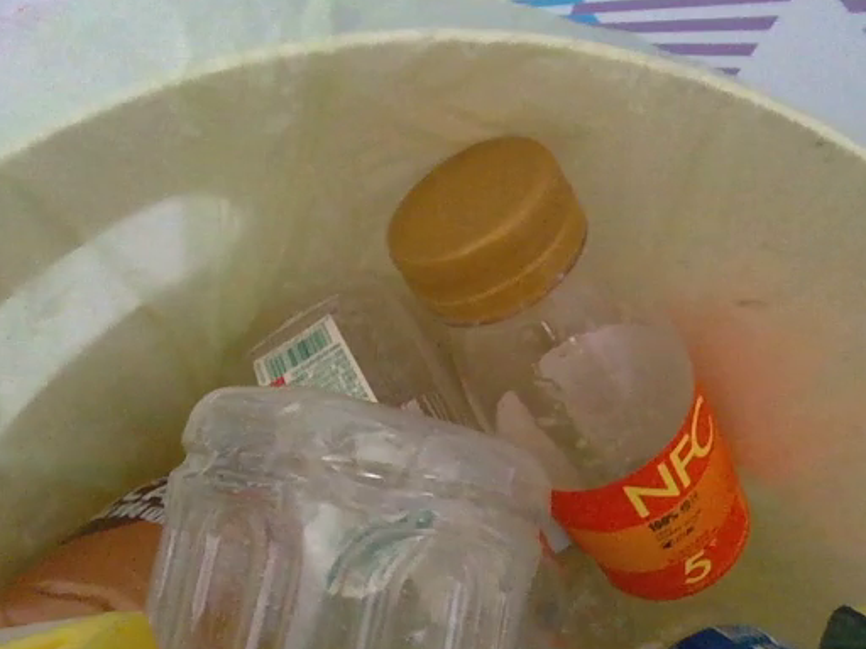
1. To make the centring error on the bin seen at (136, 234) worse, should the camera be rotated left or right?
right
2. Does the bin seen at (136, 234) come after or before the image centre in a right-to-left scan?
after
